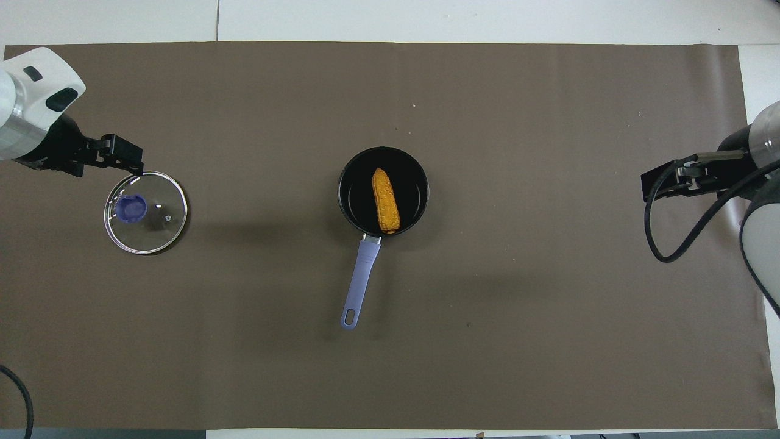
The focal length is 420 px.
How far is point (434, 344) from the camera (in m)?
0.833
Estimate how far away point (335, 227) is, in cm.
85.6
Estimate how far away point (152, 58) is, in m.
0.895
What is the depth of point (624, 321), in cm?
84.1
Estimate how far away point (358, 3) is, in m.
0.915
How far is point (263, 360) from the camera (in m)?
0.830
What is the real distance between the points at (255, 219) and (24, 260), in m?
0.472
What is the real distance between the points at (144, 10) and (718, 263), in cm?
132.4
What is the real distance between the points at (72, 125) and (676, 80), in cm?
107.8
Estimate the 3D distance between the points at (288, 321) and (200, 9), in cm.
69.9
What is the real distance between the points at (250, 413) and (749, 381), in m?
0.976
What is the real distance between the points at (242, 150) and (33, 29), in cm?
55.0
